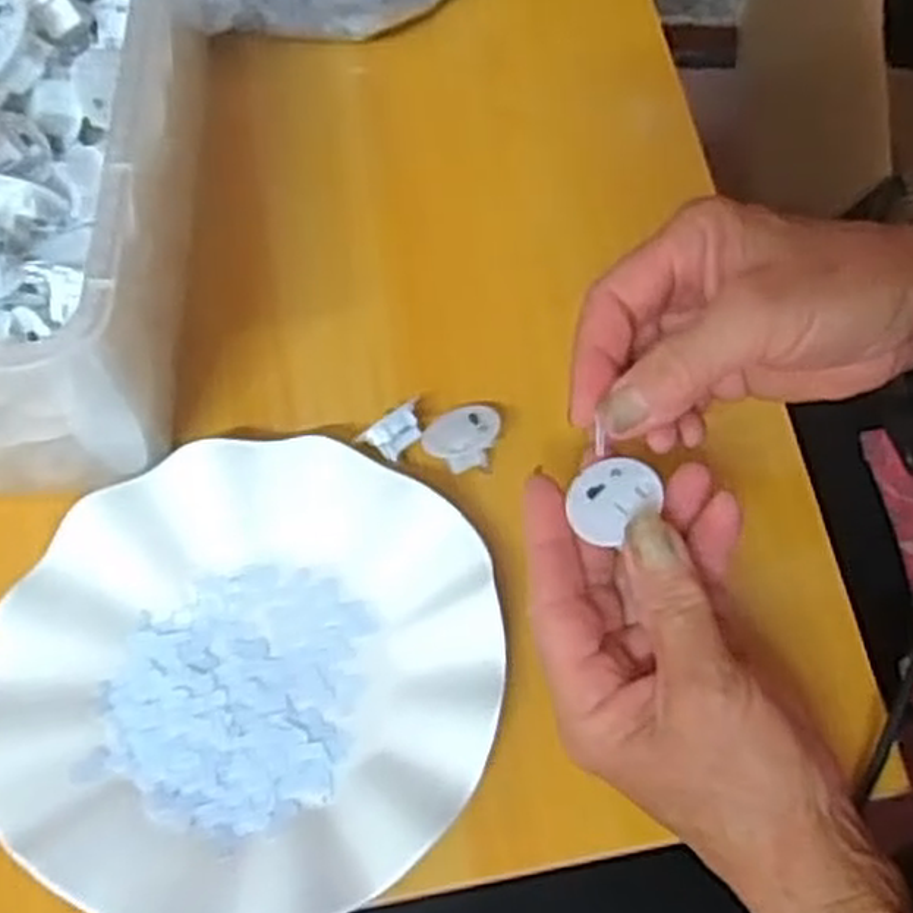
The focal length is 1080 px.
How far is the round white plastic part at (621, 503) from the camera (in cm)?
36.6
